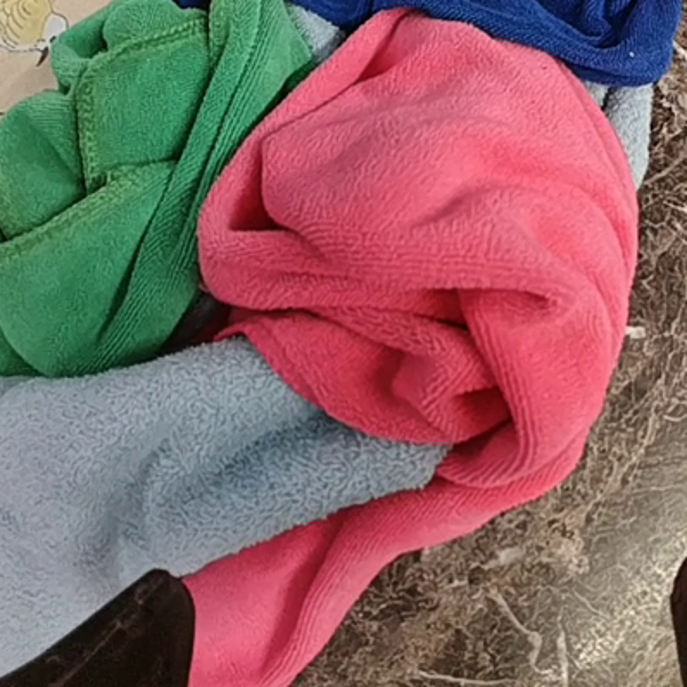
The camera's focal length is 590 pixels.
<question>Tapping the green towel @ (49,264) on its left edge sends it which way, toward the centre or away from the centre of the image?</question>
<answer>toward the centre</answer>
<question>Is the green towel @ (49,264) most distant from the right or left edge of the photo?</question>
<answer>right</answer>
